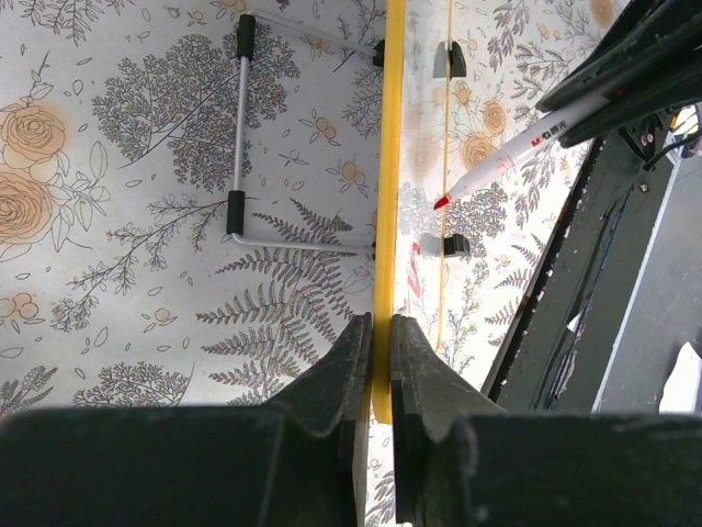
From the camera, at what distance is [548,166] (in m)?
0.439

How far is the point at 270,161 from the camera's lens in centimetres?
31.6

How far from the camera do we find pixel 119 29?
0.921 feet

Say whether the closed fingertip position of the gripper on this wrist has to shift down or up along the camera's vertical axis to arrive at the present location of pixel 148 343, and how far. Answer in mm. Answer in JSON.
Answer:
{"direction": "down", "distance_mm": 25}

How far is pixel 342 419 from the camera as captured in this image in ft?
0.224

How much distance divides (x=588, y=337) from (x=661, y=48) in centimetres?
36.3

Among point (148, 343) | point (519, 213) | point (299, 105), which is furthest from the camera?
point (519, 213)

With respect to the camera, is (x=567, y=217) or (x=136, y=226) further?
(x=567, y=217)

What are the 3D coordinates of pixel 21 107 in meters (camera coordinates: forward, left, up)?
(0.259, 0.170, 0.081)

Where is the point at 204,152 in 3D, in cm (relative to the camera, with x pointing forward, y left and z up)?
(29.9, 8.9, 6.8)

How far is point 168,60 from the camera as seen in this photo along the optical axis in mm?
292

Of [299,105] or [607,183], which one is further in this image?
[607,183]

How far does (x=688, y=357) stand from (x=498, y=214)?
337 millimetres

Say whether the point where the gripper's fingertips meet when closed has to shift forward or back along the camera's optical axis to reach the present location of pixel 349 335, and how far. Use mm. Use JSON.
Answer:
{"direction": "back", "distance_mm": 31}

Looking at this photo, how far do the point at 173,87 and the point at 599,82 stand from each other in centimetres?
23.8

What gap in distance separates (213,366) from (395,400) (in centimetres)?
23.3

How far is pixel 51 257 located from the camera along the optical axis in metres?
0.261

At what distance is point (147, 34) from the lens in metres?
0.288

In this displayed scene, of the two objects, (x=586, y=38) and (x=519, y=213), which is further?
(x=586, y=38)

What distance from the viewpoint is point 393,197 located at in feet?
0.473

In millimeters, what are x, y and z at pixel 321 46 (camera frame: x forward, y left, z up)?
(337, 20, 153)

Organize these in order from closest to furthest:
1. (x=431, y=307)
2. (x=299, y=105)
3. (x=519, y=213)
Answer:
(x=299, y=105) → (x=431, y=307) → (x=519, y=213)

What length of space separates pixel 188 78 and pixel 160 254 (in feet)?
0.355

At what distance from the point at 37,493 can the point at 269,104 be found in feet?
1.021

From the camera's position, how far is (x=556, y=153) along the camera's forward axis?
0.444 meters

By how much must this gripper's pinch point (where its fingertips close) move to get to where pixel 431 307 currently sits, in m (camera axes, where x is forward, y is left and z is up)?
(0.220, -0.053, -0.015)

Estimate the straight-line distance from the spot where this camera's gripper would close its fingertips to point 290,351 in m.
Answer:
0.179
